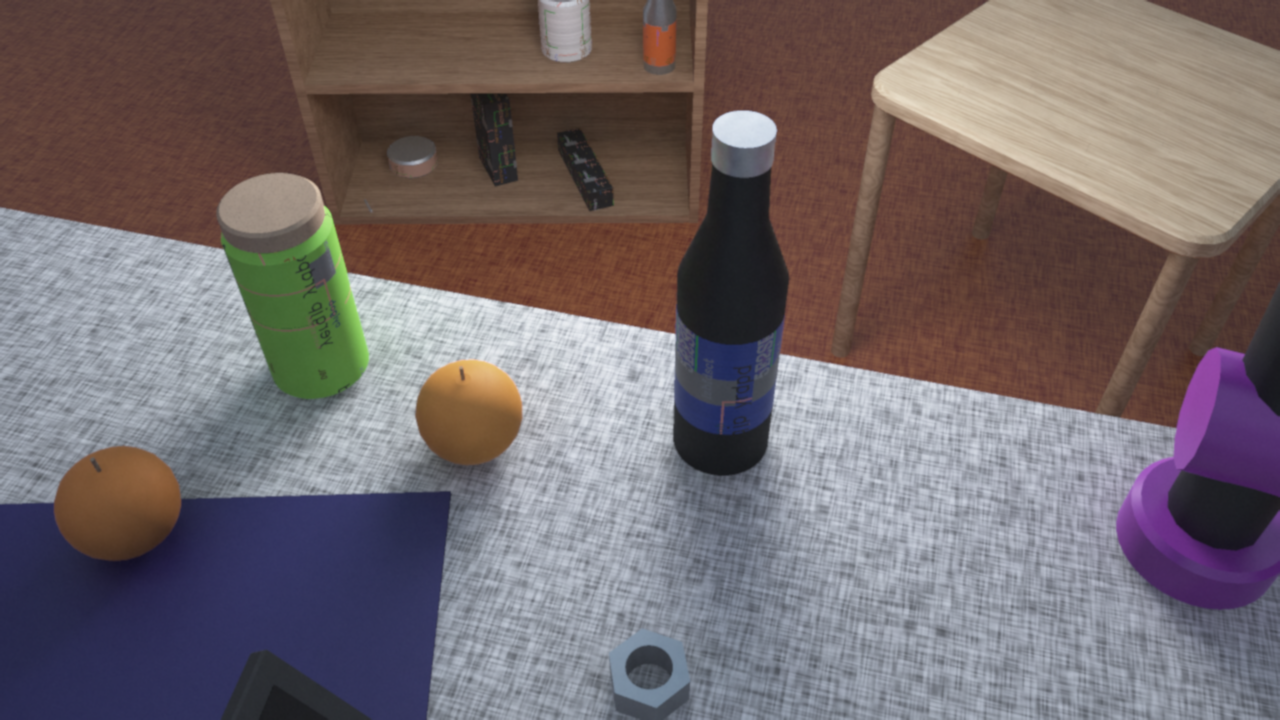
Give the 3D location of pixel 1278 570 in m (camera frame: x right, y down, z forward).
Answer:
(0.339, 0.112, 0.570)

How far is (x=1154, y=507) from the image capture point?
1.950 feet

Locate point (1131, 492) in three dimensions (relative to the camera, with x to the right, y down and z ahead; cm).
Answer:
(27.8, 7.5, 60.7)

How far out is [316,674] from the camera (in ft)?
1.849

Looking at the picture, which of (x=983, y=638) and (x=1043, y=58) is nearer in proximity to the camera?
(x=983, y=638)

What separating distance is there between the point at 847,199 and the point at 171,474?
143.9cm

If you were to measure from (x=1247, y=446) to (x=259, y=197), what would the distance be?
53.8cm

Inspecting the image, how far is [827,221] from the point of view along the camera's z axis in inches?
71.56

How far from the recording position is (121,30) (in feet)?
7.415

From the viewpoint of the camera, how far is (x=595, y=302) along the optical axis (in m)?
1.685

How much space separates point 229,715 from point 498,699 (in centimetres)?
22.1

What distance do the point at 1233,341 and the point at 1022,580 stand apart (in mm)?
1232

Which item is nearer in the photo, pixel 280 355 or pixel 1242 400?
pixel 1242 400

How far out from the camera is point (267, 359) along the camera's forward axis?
679mm

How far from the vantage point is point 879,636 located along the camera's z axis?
22.83 inches

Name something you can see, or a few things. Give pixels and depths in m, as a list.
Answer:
- jar (294, 284): 0.622 m
- nut (654, 654): 0.561 m

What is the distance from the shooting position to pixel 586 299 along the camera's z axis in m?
1.690

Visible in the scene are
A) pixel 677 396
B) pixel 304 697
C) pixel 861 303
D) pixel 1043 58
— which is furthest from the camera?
pixel 861 303
